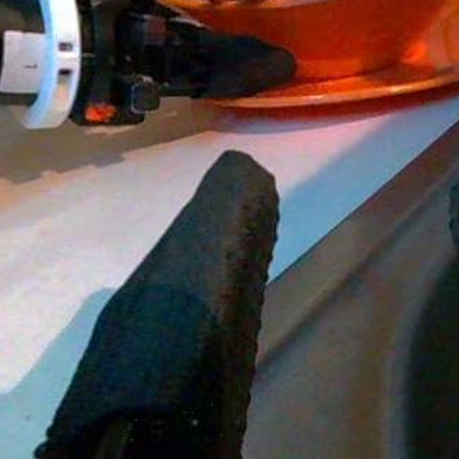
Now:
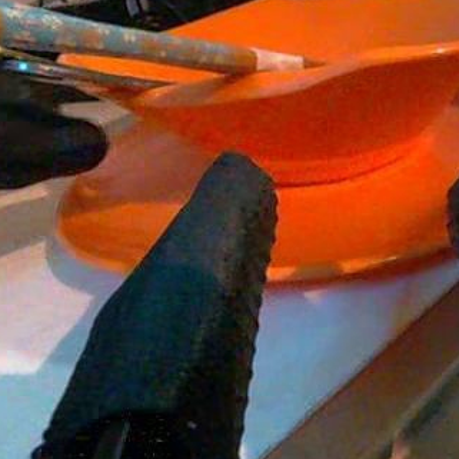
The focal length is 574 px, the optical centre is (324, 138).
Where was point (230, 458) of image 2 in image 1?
on the gripper
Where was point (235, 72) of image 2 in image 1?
moved
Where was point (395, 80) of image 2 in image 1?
moved
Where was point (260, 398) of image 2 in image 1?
hidden
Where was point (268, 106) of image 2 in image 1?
moved
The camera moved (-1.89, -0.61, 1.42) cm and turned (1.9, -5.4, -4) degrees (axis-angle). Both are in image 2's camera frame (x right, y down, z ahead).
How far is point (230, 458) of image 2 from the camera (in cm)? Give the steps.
In image 1: it moves with the camera, so can't triangulate
Depth ~ 6.8 cm
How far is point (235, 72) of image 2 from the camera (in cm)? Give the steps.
In image 1: it moved, so can't triangulate
Depth ~ 18.2 cm
